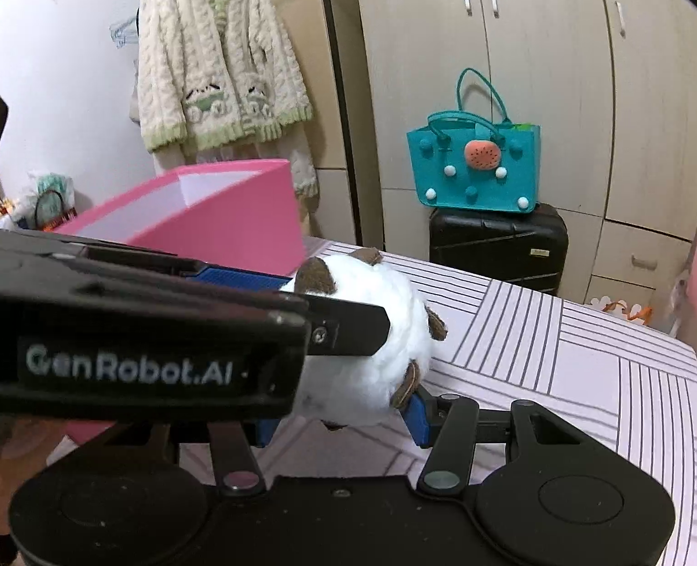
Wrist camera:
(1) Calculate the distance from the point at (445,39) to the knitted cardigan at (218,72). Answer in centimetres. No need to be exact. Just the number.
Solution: 63
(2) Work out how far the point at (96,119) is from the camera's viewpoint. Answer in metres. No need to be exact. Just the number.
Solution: 1.00
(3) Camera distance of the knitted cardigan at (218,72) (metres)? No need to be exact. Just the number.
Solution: 0.79
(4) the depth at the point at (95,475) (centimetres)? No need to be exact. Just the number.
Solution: 4
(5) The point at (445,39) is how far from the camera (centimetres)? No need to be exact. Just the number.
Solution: 71
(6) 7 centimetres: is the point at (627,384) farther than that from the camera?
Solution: Yes.
